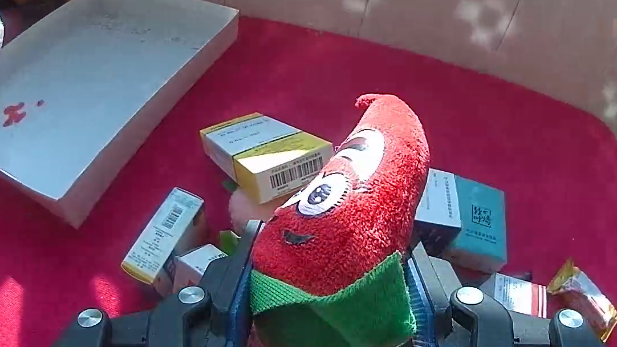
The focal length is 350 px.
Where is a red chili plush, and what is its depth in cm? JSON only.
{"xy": [350, 224], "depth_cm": 9.3}
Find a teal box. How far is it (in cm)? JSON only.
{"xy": [475, 224], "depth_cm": 24.8}
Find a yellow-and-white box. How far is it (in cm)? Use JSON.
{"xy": [270, 155], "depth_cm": 21.2}
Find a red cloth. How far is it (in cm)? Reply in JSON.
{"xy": [560, 184], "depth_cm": 33.6}
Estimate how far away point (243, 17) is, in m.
0.46
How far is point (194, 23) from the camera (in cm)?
41.1
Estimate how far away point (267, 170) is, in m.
0.20
